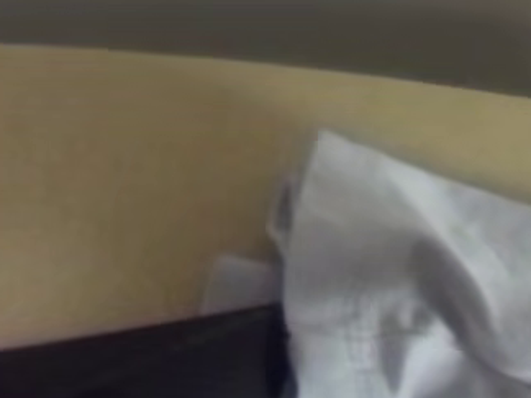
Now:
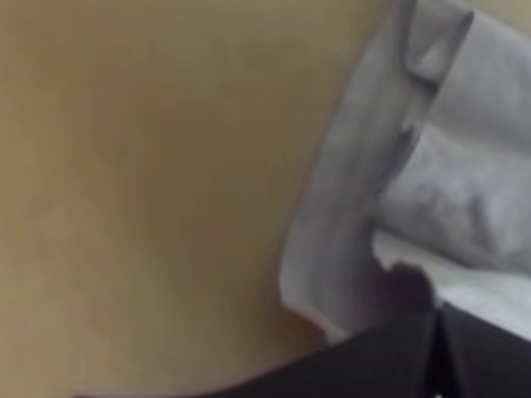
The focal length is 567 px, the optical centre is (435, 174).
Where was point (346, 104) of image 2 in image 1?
out of view
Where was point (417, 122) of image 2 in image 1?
out of view
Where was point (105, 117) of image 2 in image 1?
out of view
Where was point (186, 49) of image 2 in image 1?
out of view
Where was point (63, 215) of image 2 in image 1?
out of view
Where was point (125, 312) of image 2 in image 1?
out of view
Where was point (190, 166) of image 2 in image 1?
out of view
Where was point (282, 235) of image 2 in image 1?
out of view
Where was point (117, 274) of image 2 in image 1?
out of view
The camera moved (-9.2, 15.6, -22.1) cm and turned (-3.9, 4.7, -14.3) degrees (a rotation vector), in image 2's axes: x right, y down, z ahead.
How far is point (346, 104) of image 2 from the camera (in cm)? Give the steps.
In image 1: out of view, so can't triangulate
Depth ≈ 27.9 cm
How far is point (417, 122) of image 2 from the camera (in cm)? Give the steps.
In image 1: out of view, so can't triangulate
Depth ≈ 27.7 cm
